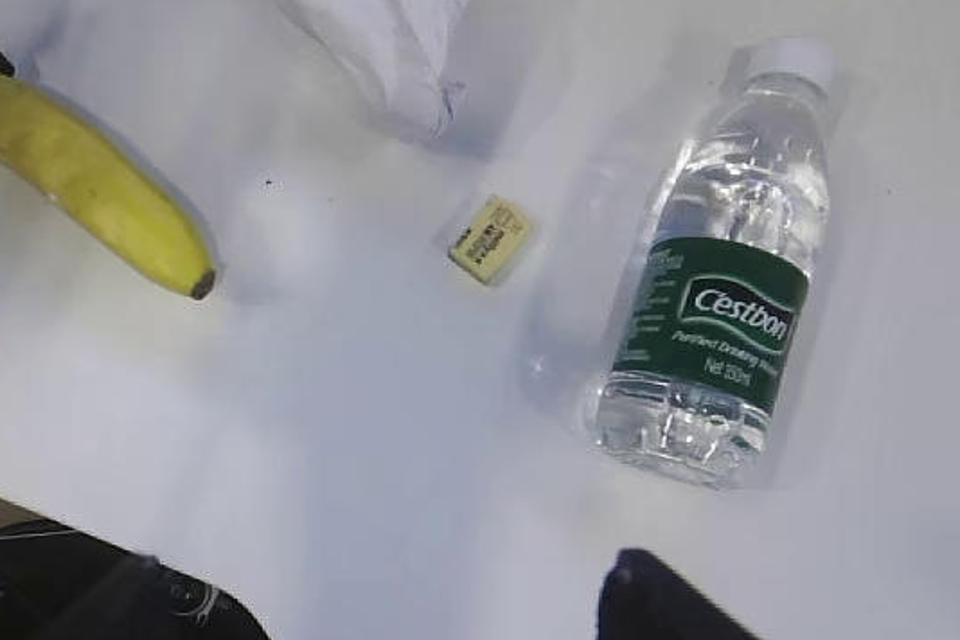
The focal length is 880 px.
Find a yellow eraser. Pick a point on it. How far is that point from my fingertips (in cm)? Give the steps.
Where the fingertips would meet: at (379, 576), depth ≈ 12.1 cm
Yellow eraser: at (498, 229), depth ≈ 37.1 cm
Ahead = object depth - fingertip depth = 37.1 - 12.1 = 25.0 cm
Right of the fingertips ≈ 4.8 cm
Down from the fingertips ≈ -9.4 cm
Distance = √(ahead² + right² + down²) = √(25.0² + 4.8² + (-9.4)²) = 27.1 cm
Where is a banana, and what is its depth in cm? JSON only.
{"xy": [22, 130], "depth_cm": 36.2}
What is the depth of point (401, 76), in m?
0.343
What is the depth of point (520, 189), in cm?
38.6
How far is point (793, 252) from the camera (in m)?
0.319
